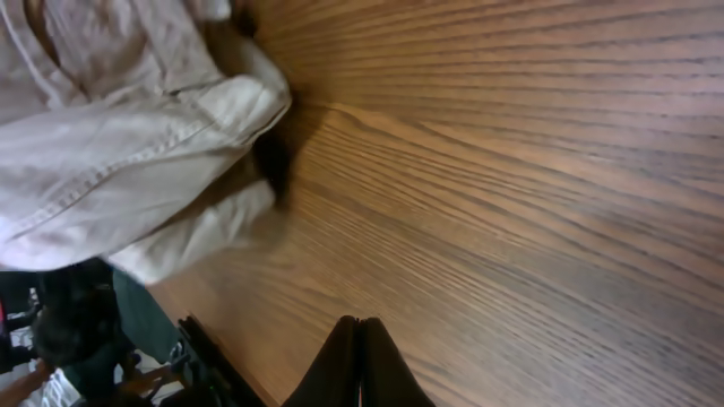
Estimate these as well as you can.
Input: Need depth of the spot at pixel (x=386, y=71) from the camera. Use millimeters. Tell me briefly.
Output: Roughly 265 mm.
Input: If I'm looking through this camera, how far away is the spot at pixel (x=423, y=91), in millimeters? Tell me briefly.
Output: Somewhere near 245 mm.
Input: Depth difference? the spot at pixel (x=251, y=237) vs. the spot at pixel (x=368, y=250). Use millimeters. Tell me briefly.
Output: Around 123 mm, I think.
